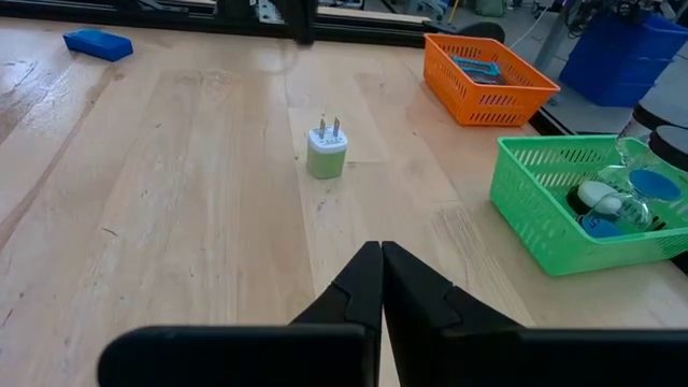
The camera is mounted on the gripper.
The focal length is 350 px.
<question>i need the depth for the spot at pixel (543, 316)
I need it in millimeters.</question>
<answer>232 millimeters</answer>
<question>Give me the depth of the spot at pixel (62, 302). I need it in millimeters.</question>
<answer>196 millimeters</answer>
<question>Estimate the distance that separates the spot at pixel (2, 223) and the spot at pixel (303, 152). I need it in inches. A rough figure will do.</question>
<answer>9 inches</answer>
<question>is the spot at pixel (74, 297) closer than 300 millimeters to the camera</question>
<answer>Yep</answer>
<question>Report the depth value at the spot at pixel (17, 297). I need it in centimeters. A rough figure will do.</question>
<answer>19 centimeters</answer>
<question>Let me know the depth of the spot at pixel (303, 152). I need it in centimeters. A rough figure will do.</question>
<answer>33 centimeters</answer>
